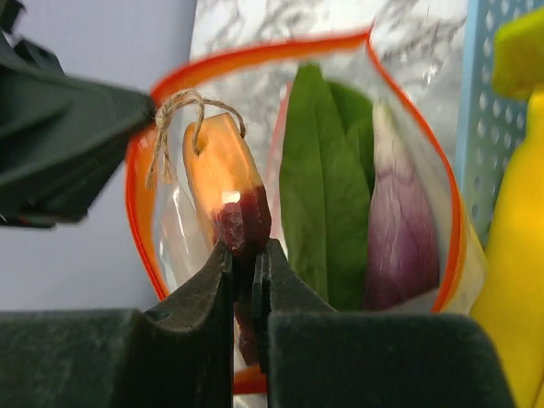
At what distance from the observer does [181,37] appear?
692mm

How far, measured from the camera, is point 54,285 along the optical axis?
60.4 cm

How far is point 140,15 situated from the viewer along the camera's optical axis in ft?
2.104

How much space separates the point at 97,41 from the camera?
60.4 centimetres

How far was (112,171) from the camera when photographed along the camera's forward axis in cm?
15.2

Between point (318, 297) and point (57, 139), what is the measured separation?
0.121m

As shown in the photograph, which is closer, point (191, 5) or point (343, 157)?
point (343, 157)

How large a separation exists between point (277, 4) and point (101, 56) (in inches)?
13.12

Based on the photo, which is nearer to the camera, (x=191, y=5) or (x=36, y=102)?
(x=36, y=102)

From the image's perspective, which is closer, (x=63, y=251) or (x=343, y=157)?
(x=343, y=157)

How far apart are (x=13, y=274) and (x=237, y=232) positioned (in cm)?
61.2

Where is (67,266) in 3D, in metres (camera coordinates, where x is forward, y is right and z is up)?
(0.613, -0.351, -0.107)

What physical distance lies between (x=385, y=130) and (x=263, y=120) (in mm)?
284

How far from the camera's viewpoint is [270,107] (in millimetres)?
460

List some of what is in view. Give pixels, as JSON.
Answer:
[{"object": "purple-white vegetable", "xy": [402, 226]}, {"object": "green leaf", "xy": [321, 181]}]

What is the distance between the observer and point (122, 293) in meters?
0.674

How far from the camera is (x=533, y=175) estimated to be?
0.538 feet

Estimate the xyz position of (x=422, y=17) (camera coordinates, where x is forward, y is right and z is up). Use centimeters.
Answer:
(30.2, 12.6, 15.7)
